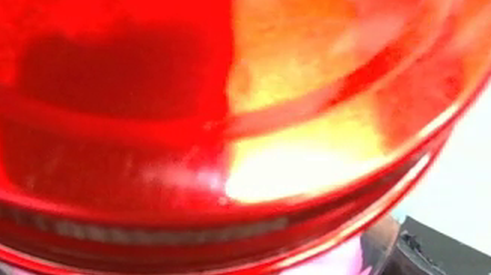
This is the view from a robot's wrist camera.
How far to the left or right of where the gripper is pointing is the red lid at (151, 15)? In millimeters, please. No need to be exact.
2 millimetres to the left, approximately.
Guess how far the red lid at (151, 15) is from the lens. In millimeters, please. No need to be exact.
About 48 millimetres.
